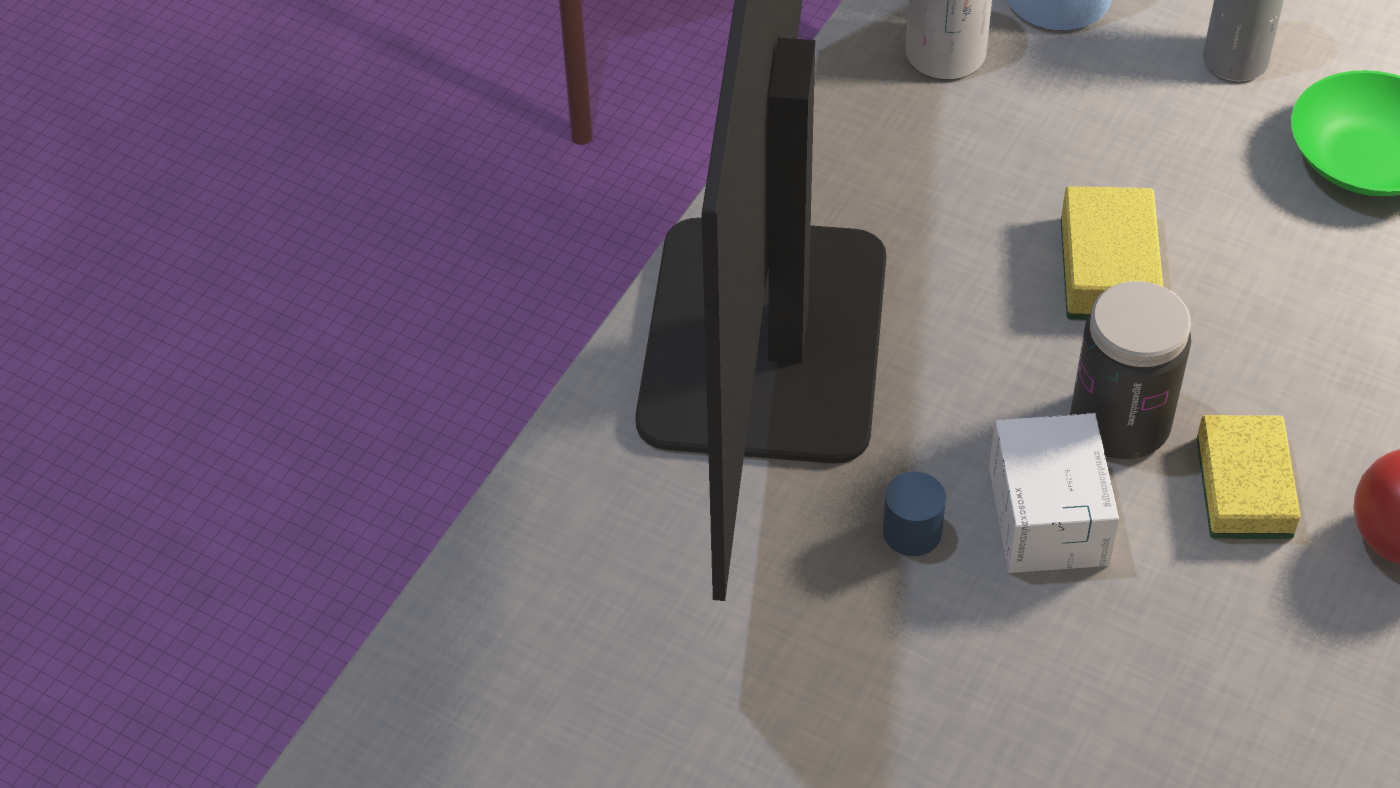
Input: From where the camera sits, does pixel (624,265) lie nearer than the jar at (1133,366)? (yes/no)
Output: No
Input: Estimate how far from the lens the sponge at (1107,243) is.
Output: 5.7 feet
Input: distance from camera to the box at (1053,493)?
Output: 5.2 feet
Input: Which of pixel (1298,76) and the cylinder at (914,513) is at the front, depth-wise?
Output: The cylinder at (914,513)
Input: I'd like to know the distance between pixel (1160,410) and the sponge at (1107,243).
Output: 0.6 feet
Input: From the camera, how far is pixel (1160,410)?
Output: 5.3 feet
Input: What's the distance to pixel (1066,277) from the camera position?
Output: 5.7 feet
